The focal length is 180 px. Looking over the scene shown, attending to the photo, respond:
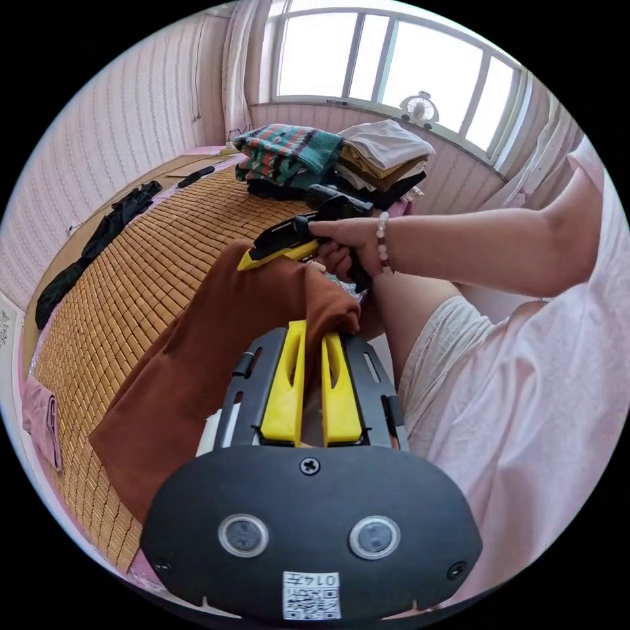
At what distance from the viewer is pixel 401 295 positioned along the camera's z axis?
336mm

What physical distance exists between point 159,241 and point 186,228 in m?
0.100

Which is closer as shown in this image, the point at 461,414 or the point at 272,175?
the point at 461,414

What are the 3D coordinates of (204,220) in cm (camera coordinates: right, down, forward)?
(-36.6, -33.1, 48.3)

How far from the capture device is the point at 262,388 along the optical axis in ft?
0.245

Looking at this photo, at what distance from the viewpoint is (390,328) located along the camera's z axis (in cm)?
34.4

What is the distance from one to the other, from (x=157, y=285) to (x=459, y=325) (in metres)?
0.644

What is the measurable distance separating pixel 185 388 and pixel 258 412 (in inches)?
10.24

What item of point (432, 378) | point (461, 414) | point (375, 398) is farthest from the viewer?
point (432, 378)

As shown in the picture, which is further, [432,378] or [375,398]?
[432,378]

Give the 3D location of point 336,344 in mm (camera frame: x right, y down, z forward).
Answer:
(11, 13, 102)

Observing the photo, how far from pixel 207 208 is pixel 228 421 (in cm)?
72.8

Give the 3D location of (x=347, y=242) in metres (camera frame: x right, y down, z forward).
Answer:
(0.041, -0.104, 0.227)

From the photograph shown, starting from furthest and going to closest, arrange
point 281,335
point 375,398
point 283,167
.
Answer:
1. point 283,167
2. point 281,335
3. point 375,398

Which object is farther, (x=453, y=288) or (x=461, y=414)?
(x=453, y=288)

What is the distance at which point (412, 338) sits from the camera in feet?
0.945

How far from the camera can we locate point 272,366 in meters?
0.085

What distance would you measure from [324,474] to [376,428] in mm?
27

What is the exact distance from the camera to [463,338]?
21.5 centimetres

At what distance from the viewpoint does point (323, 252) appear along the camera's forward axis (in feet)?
0.809

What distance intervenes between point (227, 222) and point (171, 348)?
1.377 feet

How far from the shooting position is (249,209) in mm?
521

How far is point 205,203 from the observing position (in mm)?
532
